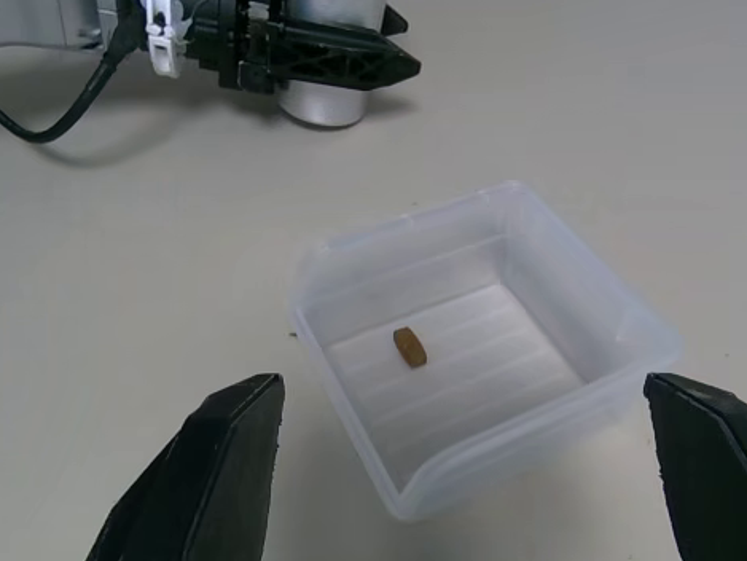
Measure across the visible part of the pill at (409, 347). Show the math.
True size ~ 1.6 cm
Edges: (398, 328), (420, 365)
Size in pixels = sqrt((420 - 398)**2 + (365 - 328)**2) = 43 px
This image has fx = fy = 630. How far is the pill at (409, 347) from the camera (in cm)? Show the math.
Distance from the camera = focal length * true size / size in pixels = 630 * 1.6 / 43 = 23.4 cm
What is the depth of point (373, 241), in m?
0.212
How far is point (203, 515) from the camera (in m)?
0.082
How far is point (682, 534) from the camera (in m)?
0.106
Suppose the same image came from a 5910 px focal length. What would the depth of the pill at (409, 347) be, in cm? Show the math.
Distance from the camera = focal length * true size / size in pixels = 5910 * 1.6 / 43 = 219.9 cm
